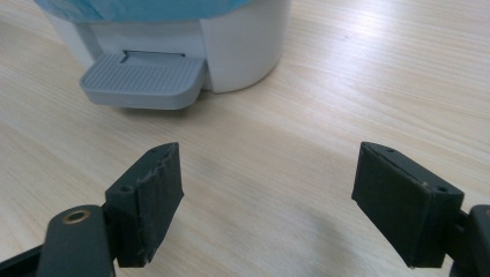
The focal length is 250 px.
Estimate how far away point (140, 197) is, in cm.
6.4
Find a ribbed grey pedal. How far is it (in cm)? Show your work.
Pixel: (147, 80)
Edge pixels: (82, 76), (202, 83)
Apparent size = sqrt((202 - 82)^2 + (83 - 76)^2) = 120 px
Real size ≈ 7.0 cm
Distance = focal length * real size / apparent size = 250 * 7.0 / 120 = 14.6 cm
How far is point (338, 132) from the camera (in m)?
0.155
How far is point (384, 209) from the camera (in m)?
0.079
